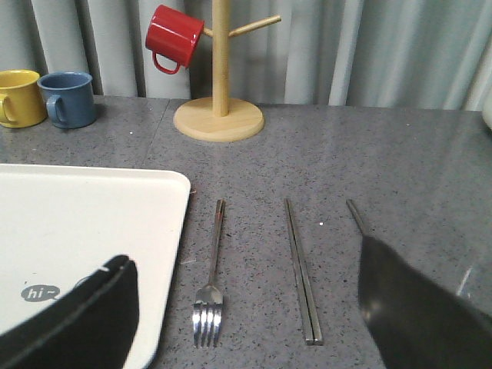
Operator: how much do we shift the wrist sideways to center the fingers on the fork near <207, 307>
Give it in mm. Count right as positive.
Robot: -35
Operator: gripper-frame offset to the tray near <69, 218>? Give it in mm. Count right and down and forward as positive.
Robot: -193, 118, 271
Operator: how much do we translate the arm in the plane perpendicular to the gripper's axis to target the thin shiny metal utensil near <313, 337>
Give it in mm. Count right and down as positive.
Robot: 52, 160
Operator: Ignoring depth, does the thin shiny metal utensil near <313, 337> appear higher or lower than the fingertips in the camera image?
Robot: lower
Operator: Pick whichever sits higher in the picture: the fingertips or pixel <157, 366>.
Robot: the fingertips
